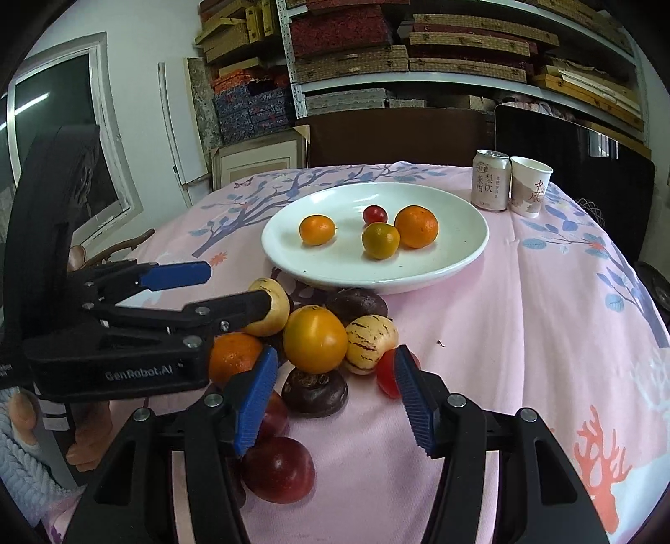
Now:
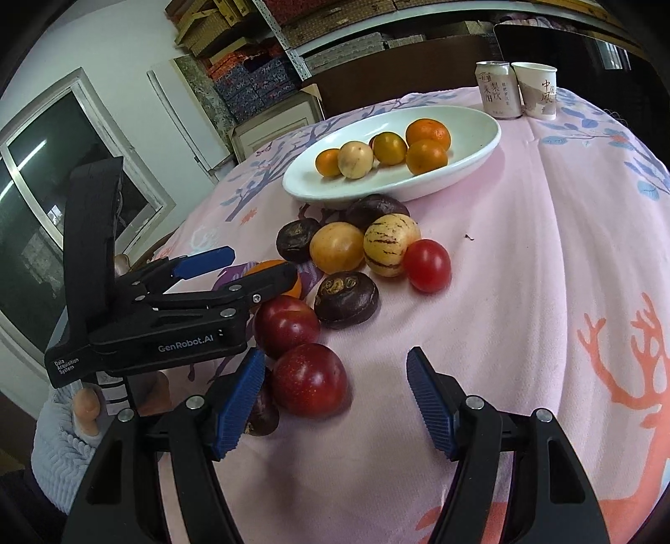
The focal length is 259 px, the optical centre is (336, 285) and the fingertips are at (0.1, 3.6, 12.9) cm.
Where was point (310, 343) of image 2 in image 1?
[281, 436]
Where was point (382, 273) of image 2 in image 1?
[353, 371]
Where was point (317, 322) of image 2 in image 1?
[285, 410]
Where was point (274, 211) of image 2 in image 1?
[246, 264]
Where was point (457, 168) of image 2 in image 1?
[442, 274]
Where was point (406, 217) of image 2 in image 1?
[388, 322]
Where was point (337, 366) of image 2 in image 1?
[308, 461]
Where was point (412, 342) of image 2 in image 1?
[377, 441]
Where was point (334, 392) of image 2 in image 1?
[303, 483]
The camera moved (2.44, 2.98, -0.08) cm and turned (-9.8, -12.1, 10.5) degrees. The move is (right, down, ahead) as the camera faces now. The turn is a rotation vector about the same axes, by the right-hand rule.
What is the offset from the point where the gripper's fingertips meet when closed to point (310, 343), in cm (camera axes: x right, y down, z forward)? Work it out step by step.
In image 1: (281, 436)
Lens distortion: large, but it has little effect on this depth
Without the rotation = (281, 436) rotated by (9.8, 12.1, -10.5) degrees = (360, 382)
Disparity in x = 360 - 310 = 50 px
Pixels from centre = 360 - 336 = 24 px
Depth = (focal length * move right - pixels from centre * move ahead) / disparity = (259 * 2.44 - 24 * (-0.08)) / 50 = (631.96 - (-1.92)) / 50 = 633.88 / 50 = 12.7 cm
Right of the camera = (x - centre x) * depth / focal length = (310 - 336) * 12.7 / 259 = -1.3 cm
Down from the camera = (y - centre y) * depth / focal length = (343 - 285) * 12.7 / 259 = 2.8 cm
From the fingertips = (right, down, depth) - fingertips = (-1.3, 2.8, 12.7) - (0.1, 3.6, 12.9) = (-1.4, -0.8, -0.2) cm
Would closing now pinch that exact spot? yes
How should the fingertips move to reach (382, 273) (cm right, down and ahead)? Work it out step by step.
In image 1: (353, 371)
Lens distortion: too large to triangulate
Depth by eye ~ 15.9 cm
Right of the camera = (x - centre x) * depth / focal length = (382 - 336) * 15.9 / 259 = 2.8 cm
Down from the camera = (y - centre y) * depth / focal length = (273 - 285) * 15.9 / 259 = -0.7 cm
From the fingertips = (right, down, depth) - fingertips = (2.8, -0.7, 15.9) - (0.1, 3.6, 12.9) = (2.7, -4.3, 3.0) cm
Would closing now pinch that exact spot? no
